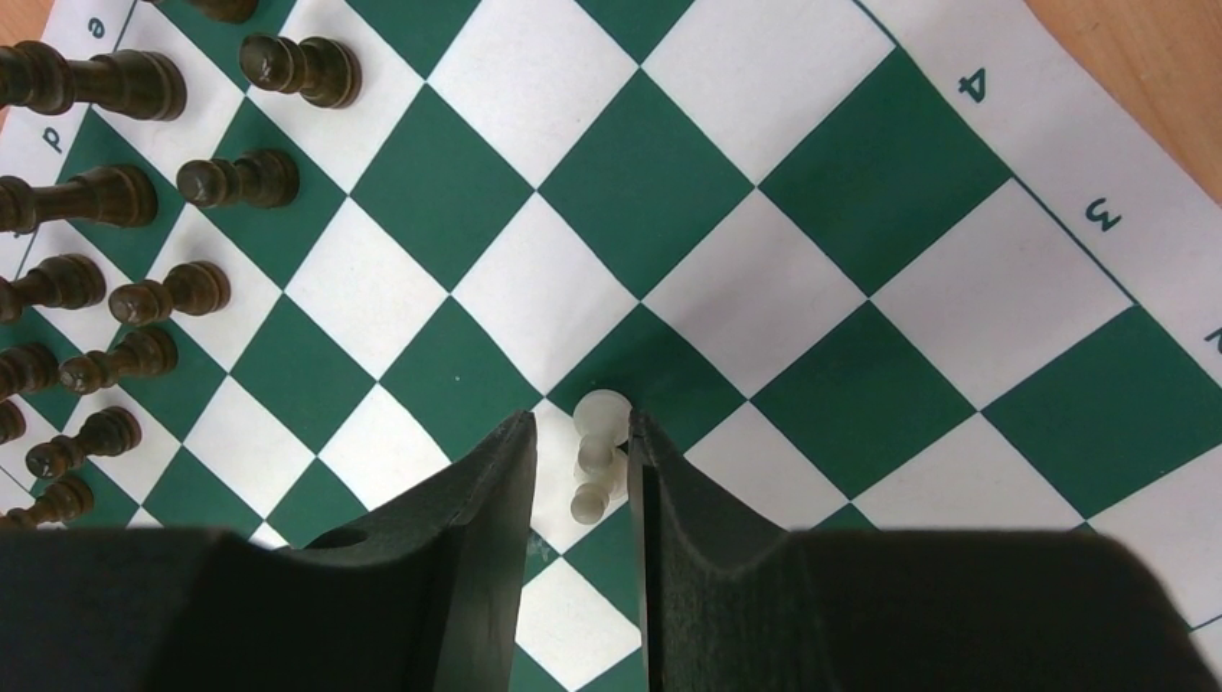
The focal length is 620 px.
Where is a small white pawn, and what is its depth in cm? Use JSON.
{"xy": [600, 414], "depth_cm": 15.9}
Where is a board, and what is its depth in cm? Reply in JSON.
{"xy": [803, 216], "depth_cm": 13.8}
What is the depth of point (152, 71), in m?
0.156
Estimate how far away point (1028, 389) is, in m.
0.138
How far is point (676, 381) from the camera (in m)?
0.157
